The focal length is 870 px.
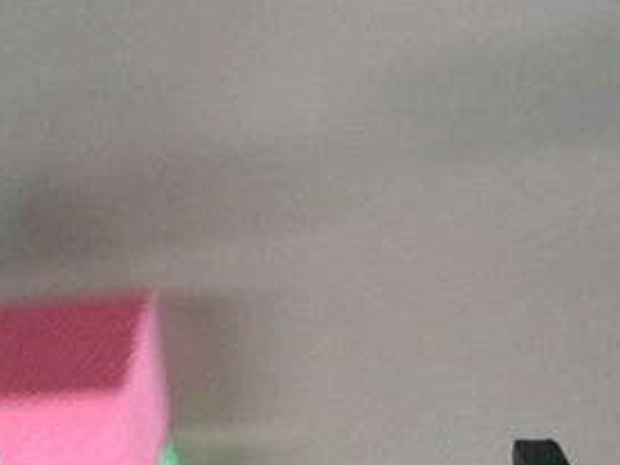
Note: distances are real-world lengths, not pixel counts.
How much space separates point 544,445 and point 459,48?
0.169m

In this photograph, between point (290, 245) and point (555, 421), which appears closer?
point (290, 245)

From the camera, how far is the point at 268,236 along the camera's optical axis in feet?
1.033

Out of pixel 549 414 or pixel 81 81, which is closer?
pixel 81 81

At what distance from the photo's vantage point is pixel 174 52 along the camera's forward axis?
0.924 ft

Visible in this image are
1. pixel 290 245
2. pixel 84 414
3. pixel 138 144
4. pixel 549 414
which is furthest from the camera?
pixel 549 414

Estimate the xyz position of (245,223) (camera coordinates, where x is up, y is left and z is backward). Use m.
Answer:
(0.004, 0.023, -0.312)

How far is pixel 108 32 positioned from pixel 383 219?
0.115m

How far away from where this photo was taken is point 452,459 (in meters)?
0.368

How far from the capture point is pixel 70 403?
0.270 meters

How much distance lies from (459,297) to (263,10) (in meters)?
0.132

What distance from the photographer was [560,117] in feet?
0.985

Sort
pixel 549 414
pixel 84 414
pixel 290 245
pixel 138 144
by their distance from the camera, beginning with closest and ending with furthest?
1. pixel 84 414
2. pixel 138 144
3. pixel 290 245
4. pixel 549 414

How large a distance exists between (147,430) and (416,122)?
0.466 ft

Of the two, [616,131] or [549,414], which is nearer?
[616,131]

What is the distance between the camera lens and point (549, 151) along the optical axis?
0.306 m

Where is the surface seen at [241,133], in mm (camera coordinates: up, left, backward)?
(34, 23, -296)

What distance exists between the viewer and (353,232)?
316 mm

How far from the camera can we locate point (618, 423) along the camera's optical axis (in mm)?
364

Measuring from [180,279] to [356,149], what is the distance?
0.263ft

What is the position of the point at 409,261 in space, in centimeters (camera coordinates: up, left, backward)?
(-1.0, -3.7, -32.3)

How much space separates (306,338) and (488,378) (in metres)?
0.075

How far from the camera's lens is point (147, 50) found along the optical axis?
0.921ft
